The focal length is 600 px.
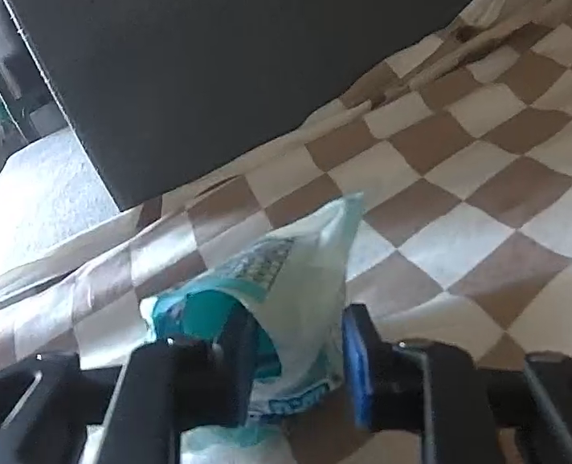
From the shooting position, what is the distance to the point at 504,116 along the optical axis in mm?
294

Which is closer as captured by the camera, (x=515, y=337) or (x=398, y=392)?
(x=398, y=392)

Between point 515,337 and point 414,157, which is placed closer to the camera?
point 515,337

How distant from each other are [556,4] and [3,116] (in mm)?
1369

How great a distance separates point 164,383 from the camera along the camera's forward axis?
0.084 metres

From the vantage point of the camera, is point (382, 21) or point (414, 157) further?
point (382, 21)

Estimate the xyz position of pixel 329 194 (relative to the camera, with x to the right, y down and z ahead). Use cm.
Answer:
(2.2, -1.9, 30.0)

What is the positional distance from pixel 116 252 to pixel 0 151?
4.259ft

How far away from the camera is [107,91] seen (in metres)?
0.325

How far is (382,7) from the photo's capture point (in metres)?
0.352

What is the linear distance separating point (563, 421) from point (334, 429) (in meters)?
0.117

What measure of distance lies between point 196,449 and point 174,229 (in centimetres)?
15.3

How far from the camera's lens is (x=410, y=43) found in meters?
0.365

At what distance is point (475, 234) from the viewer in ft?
0.745

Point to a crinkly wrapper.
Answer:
[292, 286]

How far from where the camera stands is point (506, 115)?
0.969 feet

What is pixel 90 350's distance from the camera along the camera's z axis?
0.898ft

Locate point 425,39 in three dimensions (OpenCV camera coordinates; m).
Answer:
(0.089, -0.121, 0.359)
